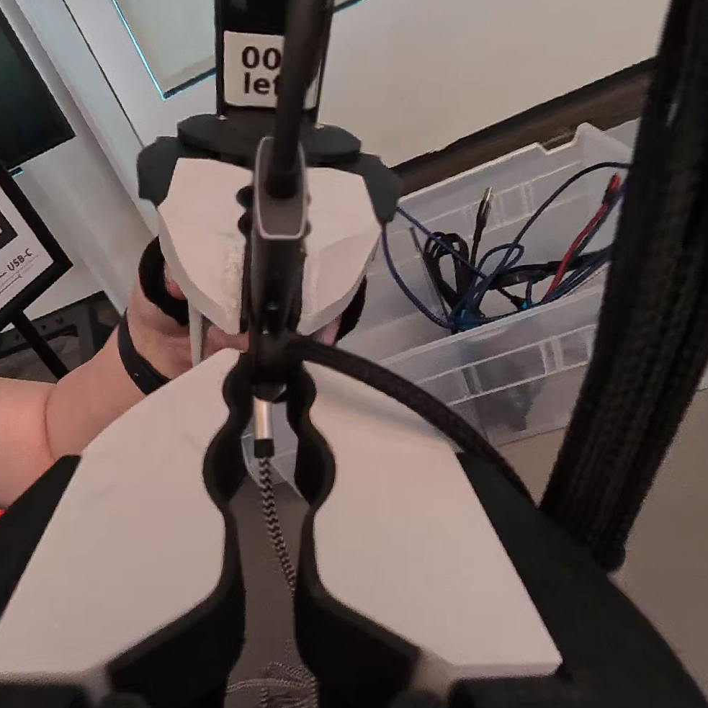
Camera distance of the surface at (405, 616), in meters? 0.069 m
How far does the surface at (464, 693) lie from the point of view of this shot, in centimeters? 6.2 cm
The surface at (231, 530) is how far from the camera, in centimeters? 7.9 cm
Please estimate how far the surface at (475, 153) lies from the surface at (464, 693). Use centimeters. 292.5 cm
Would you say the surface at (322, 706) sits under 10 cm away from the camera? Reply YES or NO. NO
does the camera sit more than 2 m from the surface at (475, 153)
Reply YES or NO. YES
